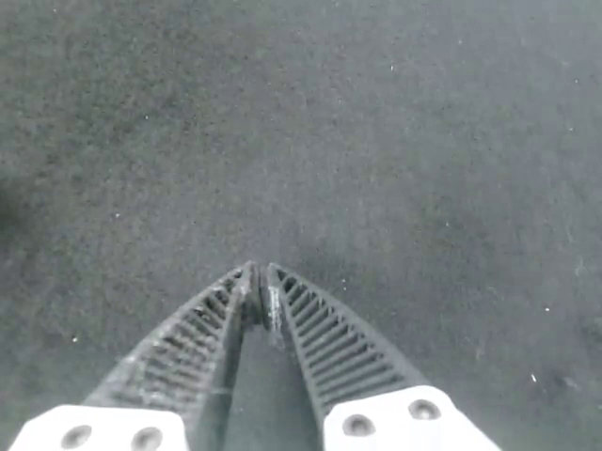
For the spot at pixel [4, 408] and the spot at pixel [395, 34], which is farther from the camera? Return JSON.
Answer:
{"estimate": "spot at pixel [395, 34]"}
What is the depth value of the table at [377, 142] in centimeters? Return JSON.
Answer:
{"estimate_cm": 20.5}
Find which of the spot at pixel [45, 282] and the spot at pixel [429, 402] lies farther from the camera. Return JSON.
Answer:
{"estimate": "spot at pixel [45, 282]"}
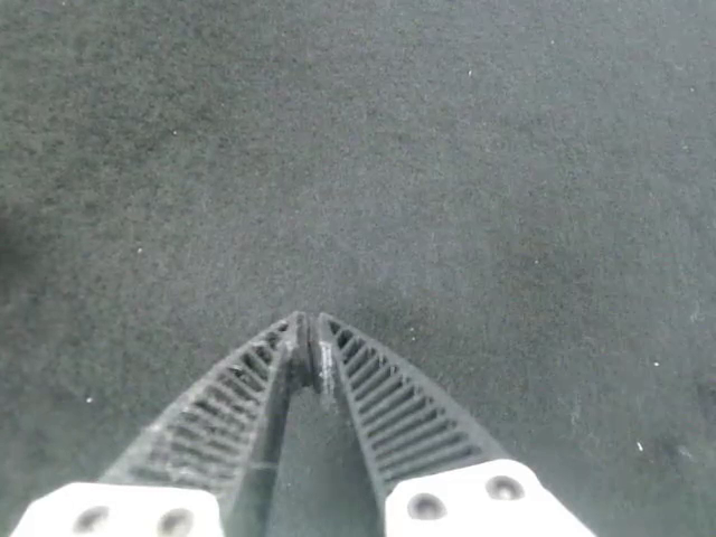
What is the depth value of the black worktop at [502, 168] in centimeters? Return JSON.
Answer:
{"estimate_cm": 20.3}
Find which of the spot at pixel [469, 458] and the spot at pixel [308, 107] lies farther from the camera. Return JSON.
Answer:
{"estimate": "spot at pixel [308, 107]"}
